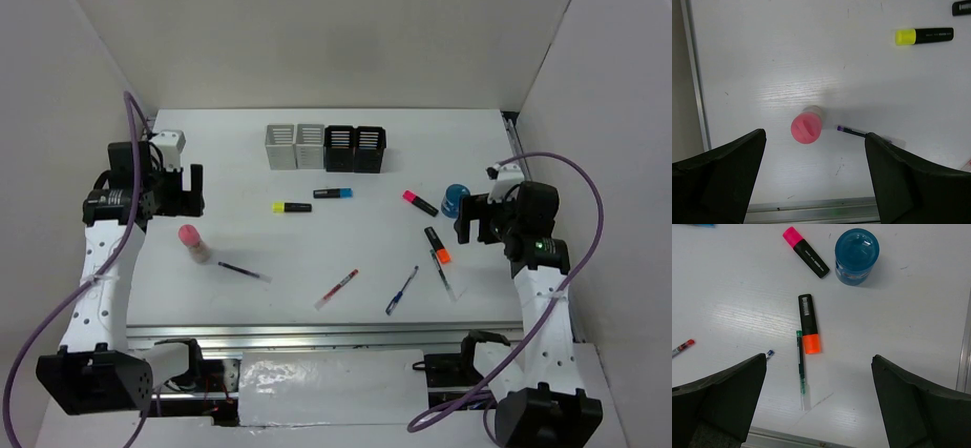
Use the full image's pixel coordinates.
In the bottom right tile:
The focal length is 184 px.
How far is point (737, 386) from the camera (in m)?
0.102
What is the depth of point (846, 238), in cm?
26.2
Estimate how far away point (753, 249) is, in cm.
34.1
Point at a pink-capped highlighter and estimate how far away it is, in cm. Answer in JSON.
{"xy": [805, 252], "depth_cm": 32.2}
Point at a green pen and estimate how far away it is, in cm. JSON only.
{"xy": [801, 369], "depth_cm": 32.1}
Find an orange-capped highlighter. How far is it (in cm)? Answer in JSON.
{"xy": [810, 330], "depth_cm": 31.6}
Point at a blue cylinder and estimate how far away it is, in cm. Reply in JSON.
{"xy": [856, 256], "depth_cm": 26.3}
